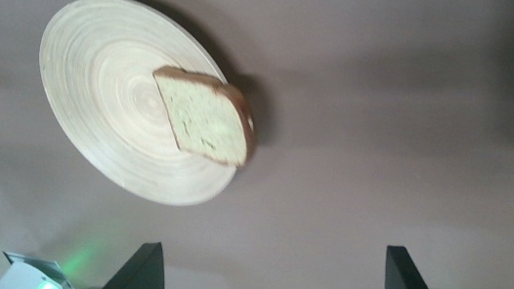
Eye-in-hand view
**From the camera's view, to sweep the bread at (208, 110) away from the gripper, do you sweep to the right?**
No

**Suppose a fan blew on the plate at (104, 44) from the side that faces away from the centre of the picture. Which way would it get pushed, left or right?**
Right

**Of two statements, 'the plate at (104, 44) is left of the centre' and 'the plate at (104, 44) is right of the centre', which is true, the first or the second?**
The first

